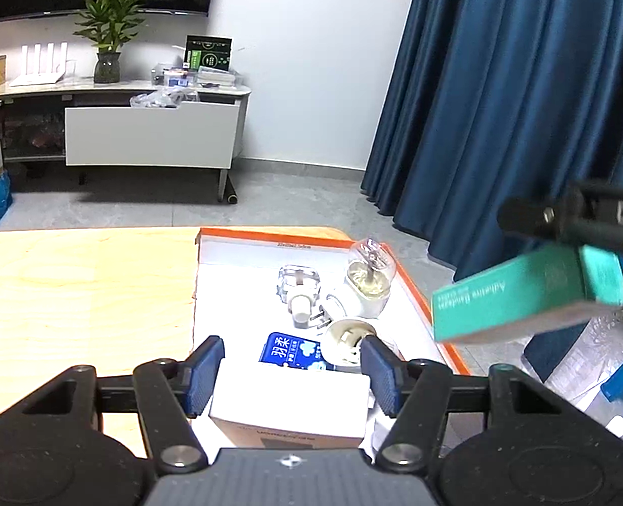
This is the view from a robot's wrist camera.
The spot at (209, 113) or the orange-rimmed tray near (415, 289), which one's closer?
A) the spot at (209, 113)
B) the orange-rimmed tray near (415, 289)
B
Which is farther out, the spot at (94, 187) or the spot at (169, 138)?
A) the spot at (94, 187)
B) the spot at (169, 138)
A
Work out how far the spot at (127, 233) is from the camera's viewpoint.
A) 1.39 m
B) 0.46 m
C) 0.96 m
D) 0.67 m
B
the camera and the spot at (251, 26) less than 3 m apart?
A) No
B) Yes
B
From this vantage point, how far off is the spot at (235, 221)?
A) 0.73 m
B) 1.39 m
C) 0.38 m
B
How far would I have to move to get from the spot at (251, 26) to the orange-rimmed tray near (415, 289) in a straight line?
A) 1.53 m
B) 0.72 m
A
